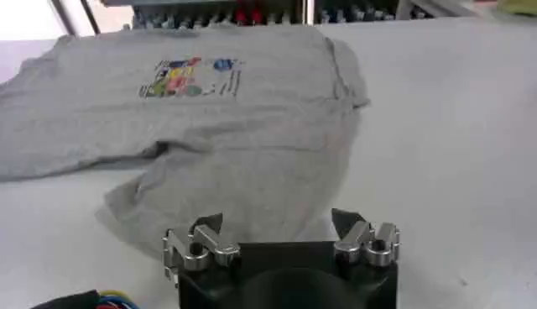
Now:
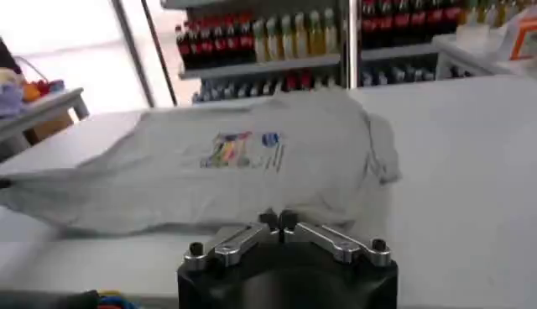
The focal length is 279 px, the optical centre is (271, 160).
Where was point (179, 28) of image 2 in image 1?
out of view
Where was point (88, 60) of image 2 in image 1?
out of view
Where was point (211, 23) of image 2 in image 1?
out of view
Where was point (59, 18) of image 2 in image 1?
out of view
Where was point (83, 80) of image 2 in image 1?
out of view
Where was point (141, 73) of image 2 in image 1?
out of view
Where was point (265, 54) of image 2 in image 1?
out of view
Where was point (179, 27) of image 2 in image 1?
out of view
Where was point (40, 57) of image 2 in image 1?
out of view
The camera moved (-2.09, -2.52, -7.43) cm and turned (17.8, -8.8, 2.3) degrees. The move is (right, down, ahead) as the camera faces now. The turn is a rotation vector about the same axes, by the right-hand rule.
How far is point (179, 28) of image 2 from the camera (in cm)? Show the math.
In image 1: out of view, so can't triangulate
Estimated depth ~ 145.1 cm
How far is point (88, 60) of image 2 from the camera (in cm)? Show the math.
In image 1: out of view, so can't triangulate
Estimated depth ~ 219.4 cm
